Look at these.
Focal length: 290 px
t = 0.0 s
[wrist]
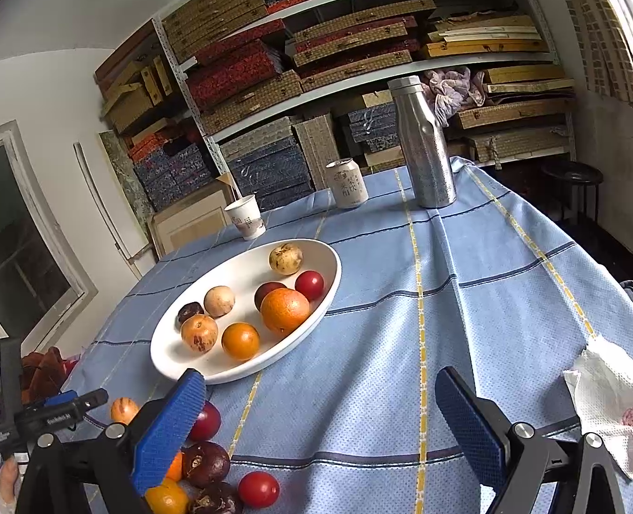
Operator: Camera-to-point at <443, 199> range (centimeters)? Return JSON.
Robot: {"value_cm": 41.4}
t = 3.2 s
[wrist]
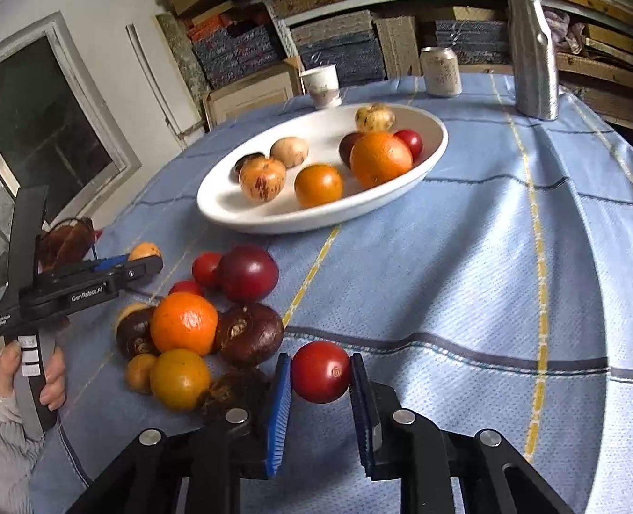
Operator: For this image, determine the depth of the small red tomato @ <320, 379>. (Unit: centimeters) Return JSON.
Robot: {"value_cm": 10.6}
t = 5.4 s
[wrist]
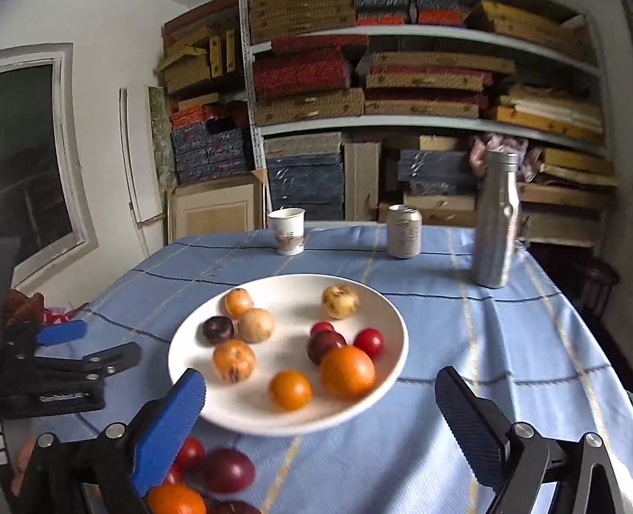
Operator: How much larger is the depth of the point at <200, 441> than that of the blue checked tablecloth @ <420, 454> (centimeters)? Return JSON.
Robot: {"value_cm": 3.1}
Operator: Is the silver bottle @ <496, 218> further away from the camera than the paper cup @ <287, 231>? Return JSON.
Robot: {"value": false}
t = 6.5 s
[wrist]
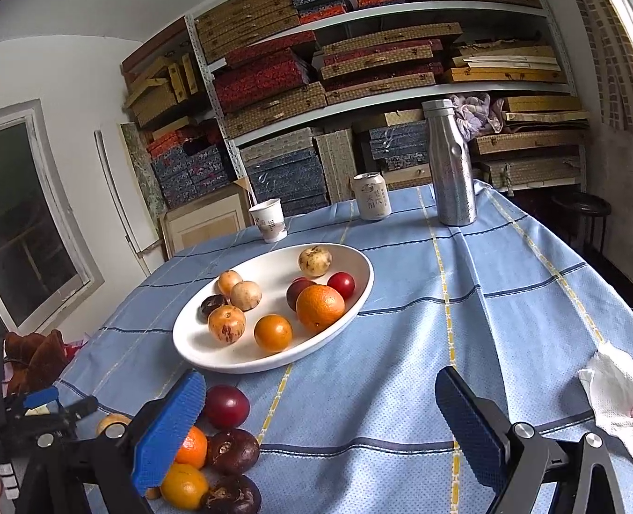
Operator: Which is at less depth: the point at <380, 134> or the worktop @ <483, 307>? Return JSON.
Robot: {"value": "worktop @ <483, 307>"}
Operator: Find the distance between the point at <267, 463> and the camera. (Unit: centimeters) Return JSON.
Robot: {"value_cm": 16.8}
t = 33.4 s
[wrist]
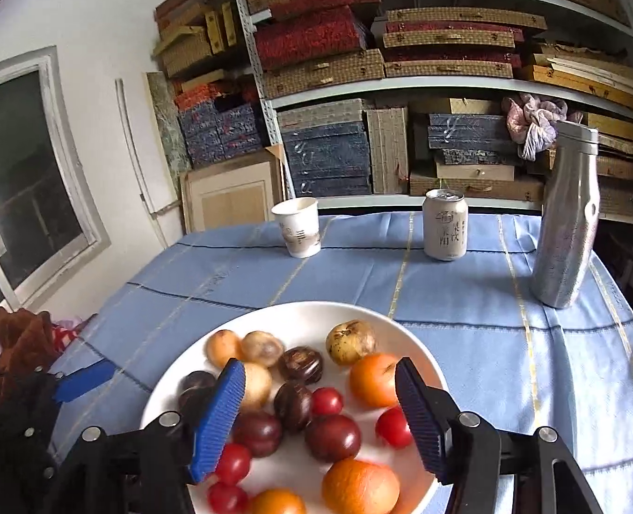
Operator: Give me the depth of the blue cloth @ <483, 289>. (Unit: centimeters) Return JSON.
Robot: {"value_cm": 31.2}
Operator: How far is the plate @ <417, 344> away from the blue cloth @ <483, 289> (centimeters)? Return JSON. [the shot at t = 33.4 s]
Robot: {"value_cm": 15.5}
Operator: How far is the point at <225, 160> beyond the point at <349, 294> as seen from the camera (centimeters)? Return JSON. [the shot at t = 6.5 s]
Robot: {"value_cm": 121.1}
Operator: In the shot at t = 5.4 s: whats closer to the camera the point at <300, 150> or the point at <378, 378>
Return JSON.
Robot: {"value": "point at <378, 378>"}
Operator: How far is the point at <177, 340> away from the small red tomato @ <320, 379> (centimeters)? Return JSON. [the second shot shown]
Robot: {"value_cm": 9.2}
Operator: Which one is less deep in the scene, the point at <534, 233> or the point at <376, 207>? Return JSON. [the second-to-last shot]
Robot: {"value": "point at <534, 233>"}
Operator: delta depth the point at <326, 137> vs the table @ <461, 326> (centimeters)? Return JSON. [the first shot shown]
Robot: {"value_cm": 113.6}
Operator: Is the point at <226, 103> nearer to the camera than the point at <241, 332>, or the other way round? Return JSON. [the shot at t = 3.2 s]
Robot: {"value": "point at <241, 332>"}
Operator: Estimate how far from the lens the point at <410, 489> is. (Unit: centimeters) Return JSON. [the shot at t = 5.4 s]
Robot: {"value_cm": 14.7}
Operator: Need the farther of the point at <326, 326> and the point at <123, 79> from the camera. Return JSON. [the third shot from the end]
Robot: {"value": "point at <123, 79>"}
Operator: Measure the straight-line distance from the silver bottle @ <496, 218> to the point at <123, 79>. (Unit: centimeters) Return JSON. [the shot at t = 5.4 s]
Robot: {"value_cm": 183.6}
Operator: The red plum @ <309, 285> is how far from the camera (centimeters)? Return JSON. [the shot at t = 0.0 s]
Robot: {"value_cm": 30.6}
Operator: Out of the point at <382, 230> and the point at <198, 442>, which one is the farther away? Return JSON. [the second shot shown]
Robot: {"value": "point at <382, 230>"}
